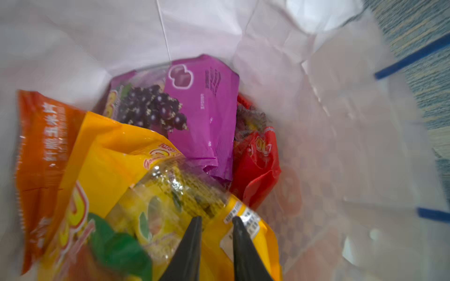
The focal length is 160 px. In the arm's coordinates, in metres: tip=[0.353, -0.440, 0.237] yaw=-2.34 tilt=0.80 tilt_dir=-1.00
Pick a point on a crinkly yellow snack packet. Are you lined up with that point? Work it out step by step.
Crinkly yellow snack packet: pixel (185, 192)
Where the gripper would land if it went straight down: (214, 226)
Offset right in the picture: about -0.018 m
Offset up in the picture: about 0.019 m
Picture right, in the arm's axes = (cos(yaw), sin(yaw)) = (cos(-2.34), sin(-2.34)) = (-0.696, -0.718)
Picture up, in the arm's axes = (-sin(yaw), cos(yaw)) = (0.718, -0.696)
Move = offset right * picture right + offset up * picture up = -0.018 * (-0.696, -0.718) + 0.019 * (0.718, -0.696) = (0.026, 0.000) m
Target = tip + move = (0.353, -0.440) + (0.026, 0.000) = (0.379, -0.440) m
Length of the move = sqrt(0.026^2 + 0.000^2) = 0.026 m
Lined up (within 0.02 m)? 0.026 >= 0.02, so no
